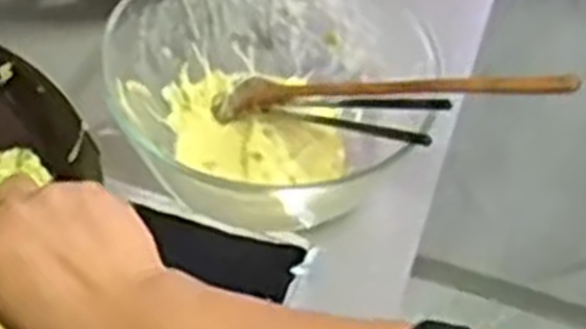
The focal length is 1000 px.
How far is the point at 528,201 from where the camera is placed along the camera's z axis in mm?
1474

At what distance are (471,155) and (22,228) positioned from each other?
1071mm

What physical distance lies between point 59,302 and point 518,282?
49.33 inches

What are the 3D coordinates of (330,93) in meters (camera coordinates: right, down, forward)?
(0.031, -0.059, 0.835)

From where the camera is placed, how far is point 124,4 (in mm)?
820

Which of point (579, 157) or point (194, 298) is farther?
point (579, 157)

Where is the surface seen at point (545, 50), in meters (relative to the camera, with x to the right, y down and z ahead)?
(0.314, -0.142, 1.267)

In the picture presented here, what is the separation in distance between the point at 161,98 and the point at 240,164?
0.091 m

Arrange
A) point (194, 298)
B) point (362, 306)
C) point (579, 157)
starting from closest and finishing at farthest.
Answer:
1. point (194, 298)
2. point (362, 306)
3. point (579, 157)

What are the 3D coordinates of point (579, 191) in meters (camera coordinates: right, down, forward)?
(0.405, 0.039, 1.435)

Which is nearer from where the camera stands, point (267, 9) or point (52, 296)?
point (52, 296)

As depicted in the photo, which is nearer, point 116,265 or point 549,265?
point 116,265

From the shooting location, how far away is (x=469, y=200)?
1.506 metres

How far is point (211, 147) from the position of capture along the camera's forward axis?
33.83 inches

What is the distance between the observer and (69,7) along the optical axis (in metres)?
0.971

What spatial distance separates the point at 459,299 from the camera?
1622mm

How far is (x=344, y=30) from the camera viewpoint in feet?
2.886

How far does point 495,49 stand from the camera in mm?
1283

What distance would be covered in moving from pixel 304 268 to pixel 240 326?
1.277ft

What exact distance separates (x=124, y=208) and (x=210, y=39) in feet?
1.430

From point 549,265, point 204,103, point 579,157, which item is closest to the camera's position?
point 204,103

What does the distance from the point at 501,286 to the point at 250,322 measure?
1263 millimetres

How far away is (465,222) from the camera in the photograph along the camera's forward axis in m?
1.533
